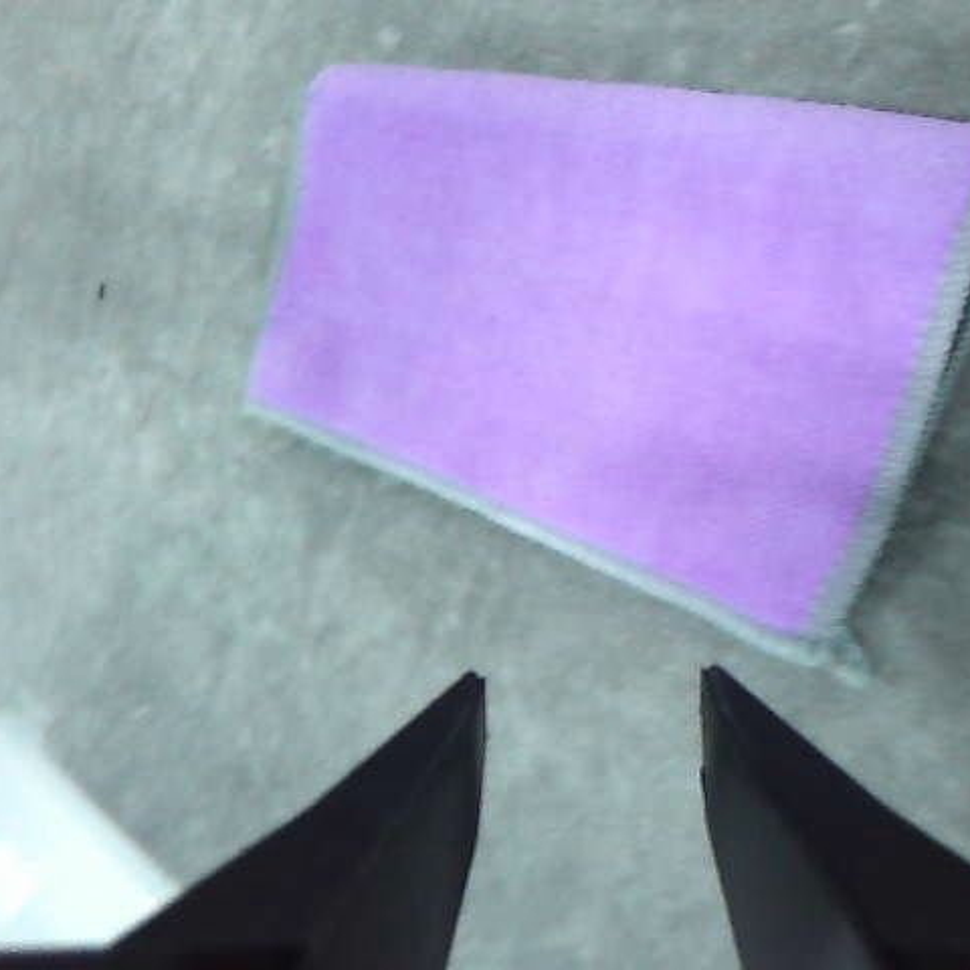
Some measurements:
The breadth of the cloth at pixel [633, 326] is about 0.125m.
